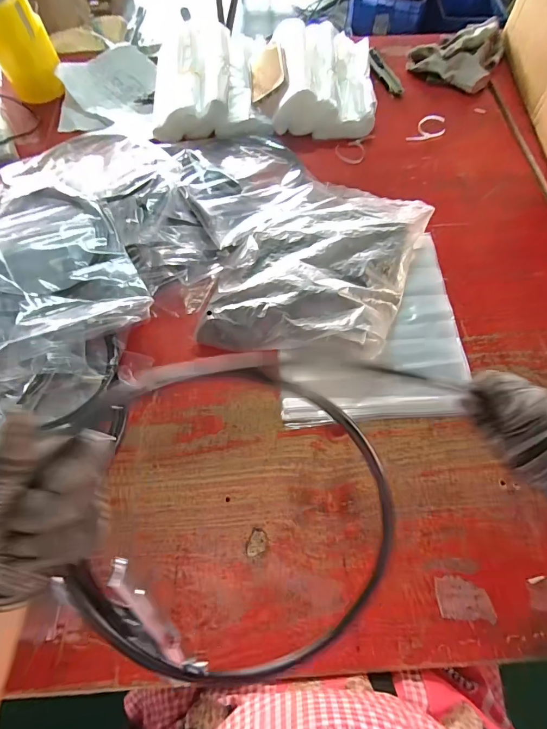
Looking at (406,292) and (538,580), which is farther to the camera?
(406,292)

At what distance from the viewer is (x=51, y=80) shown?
755 mm

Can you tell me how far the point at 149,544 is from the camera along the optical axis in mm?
451

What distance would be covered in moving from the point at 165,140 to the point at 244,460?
25.00 inches

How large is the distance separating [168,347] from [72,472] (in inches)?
15.76

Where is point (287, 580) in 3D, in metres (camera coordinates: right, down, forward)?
(0.017, 0.250, 0.433)

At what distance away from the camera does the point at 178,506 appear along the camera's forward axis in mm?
474

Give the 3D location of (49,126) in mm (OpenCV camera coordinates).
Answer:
(-453, -481, 758)

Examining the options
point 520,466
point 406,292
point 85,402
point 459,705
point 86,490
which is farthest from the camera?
point 406,292

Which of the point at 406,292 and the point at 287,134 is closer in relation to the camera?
the point at 406,292

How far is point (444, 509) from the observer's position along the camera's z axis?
0.465 metres

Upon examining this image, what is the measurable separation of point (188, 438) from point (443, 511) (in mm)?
338

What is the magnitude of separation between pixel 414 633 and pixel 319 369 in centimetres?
33.1

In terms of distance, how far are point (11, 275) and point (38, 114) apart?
473 mm

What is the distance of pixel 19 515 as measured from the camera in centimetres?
21.6

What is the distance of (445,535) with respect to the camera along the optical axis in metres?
0.452

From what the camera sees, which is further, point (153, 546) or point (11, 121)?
point (11, 121)

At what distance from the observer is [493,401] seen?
33.4 cm

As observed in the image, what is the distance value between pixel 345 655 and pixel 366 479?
18.8cm

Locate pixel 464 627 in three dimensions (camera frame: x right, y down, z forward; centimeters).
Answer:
(20.6, 28.5, 40.7)

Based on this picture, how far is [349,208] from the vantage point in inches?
24.22

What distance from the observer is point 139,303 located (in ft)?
1.677

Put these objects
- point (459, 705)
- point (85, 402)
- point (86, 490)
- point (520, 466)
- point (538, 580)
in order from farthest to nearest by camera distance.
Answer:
point (85, 402) > point (538, 580) > point (459, 705) > point (520, 466) > point (86, 490)
